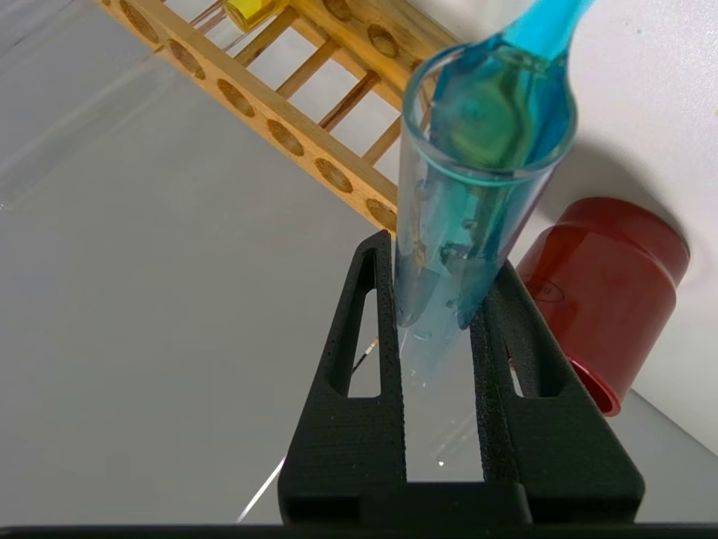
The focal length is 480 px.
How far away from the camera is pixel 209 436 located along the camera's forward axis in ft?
1.293

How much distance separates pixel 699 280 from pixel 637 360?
7.1cm

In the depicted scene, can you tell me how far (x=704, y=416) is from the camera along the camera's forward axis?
38.0cm

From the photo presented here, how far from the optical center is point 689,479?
1.396 feet

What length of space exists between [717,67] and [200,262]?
37.1 centimetres

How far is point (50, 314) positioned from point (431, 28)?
0.360 meters

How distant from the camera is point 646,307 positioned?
220 mm

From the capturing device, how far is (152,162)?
427 mm

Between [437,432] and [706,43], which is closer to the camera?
[706,43]

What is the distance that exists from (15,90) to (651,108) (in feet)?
1.588

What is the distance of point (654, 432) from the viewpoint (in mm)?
430

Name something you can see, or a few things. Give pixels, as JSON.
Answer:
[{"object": "tube", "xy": [482, 149]}]

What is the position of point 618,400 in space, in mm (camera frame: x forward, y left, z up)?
(213, -119, -60)

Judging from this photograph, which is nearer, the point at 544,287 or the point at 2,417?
the point at 544,287

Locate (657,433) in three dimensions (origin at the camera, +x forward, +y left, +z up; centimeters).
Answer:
(43.0, -27.7, -15.2)

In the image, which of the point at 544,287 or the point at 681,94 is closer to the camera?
the point at 681,94

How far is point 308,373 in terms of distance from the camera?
41.1 centimetres

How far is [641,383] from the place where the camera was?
41.2 centimetres
